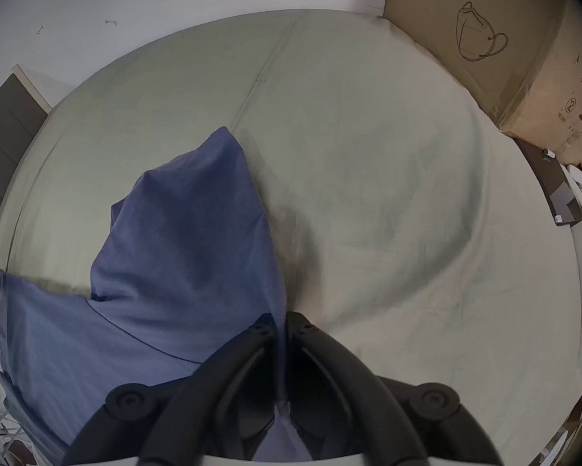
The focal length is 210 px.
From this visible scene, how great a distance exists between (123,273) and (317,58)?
35.0 cm

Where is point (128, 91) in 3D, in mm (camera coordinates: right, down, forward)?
(-302, -267, 256)

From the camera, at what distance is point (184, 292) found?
0.120 metres

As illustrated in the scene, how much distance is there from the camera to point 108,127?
0.714 feet

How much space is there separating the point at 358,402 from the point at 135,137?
31.0 centimetres

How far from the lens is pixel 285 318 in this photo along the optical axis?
10.0 centimetres

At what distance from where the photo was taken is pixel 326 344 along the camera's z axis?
2.95 inches

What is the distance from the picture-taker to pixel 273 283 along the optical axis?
0.115 meters

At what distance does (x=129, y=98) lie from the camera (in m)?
0.243

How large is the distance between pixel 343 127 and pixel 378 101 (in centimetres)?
7.4

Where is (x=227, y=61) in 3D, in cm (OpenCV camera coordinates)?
(-9.7, -27.2, 25.0)

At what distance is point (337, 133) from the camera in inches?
7.06

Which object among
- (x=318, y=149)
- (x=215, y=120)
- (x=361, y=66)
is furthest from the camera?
(x=361, y=66)

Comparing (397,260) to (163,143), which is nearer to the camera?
(397,260)

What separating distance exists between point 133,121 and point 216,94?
12.8 cm

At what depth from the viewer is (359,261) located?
0.138m

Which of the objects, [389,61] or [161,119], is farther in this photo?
[389,61]

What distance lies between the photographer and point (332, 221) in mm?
149

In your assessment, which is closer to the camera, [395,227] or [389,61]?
[395,227]

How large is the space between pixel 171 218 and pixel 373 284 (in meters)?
0.145

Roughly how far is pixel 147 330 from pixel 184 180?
4.43 inches

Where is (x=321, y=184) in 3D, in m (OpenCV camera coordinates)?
(0.023, -0.037, 0.160)

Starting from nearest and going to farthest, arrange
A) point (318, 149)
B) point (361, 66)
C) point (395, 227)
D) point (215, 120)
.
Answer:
1. point (395, 227)
2. point (318, 149)
3. point (215, 120)
4. point (361, 66)
